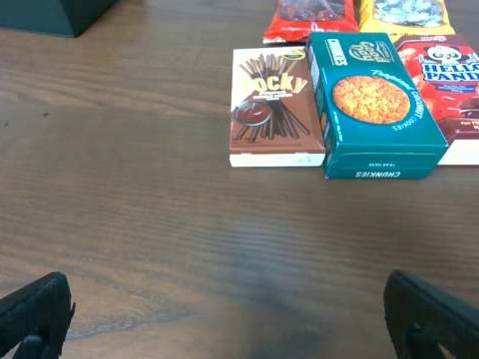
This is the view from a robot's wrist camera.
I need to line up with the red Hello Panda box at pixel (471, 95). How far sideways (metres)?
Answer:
Right: 0.201 metres
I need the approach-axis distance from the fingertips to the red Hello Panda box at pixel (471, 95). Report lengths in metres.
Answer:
0.195 metres
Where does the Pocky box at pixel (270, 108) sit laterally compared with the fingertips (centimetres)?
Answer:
Right: 4.0 centimetres
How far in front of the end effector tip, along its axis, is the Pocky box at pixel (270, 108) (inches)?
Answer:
8.1 inches
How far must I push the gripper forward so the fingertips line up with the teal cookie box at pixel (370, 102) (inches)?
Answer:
7.1 inches
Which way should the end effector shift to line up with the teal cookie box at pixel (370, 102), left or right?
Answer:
Right
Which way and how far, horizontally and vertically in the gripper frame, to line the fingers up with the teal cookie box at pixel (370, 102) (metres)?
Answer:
Right: 0.113 metres, then up: 0.021 metres
